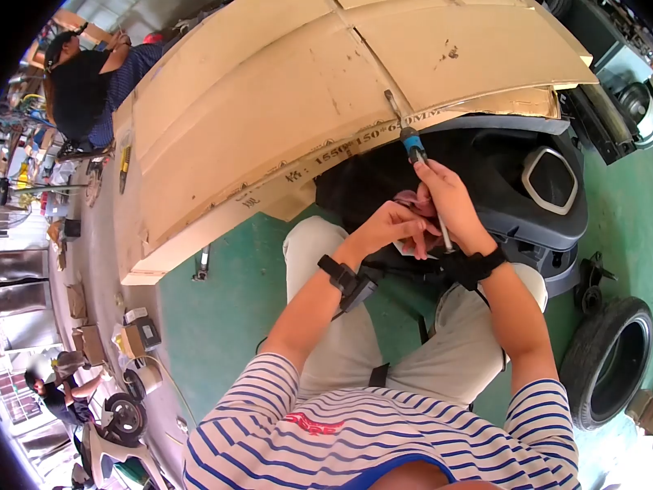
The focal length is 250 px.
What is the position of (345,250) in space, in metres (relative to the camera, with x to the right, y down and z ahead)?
(0.029, 0.008, 0.384)

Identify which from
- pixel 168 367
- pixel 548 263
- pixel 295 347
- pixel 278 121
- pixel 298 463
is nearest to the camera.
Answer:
pixel 298 463

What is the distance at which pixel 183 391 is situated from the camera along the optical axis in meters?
1.113

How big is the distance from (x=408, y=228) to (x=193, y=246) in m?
0.605

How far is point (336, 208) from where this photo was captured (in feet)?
2.154

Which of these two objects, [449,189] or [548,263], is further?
[548,263]

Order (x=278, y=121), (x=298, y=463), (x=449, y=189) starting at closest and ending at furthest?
(x=298, y=463) < (x=449, y=189) < (x=278, y=121)

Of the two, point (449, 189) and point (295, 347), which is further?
point (295, 347)

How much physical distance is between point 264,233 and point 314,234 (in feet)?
2.005

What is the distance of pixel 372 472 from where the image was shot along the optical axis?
0.419 ft

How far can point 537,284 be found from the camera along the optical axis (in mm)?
297

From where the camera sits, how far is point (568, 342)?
25.87 inches

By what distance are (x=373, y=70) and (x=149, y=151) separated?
630mm

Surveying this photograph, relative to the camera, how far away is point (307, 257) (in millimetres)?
437

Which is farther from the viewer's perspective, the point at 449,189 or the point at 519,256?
the point at 519,256

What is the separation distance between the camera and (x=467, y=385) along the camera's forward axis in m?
0.322

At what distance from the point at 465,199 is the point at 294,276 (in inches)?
12.09

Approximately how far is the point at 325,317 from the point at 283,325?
68mm

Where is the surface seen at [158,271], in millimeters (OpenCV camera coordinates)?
(-568, 77, 703)

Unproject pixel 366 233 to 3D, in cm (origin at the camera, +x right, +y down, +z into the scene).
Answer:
(5.7, -1.7, 35.8)

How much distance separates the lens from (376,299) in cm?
84.7

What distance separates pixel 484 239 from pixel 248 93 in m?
0.499

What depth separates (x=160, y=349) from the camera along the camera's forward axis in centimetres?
115.8
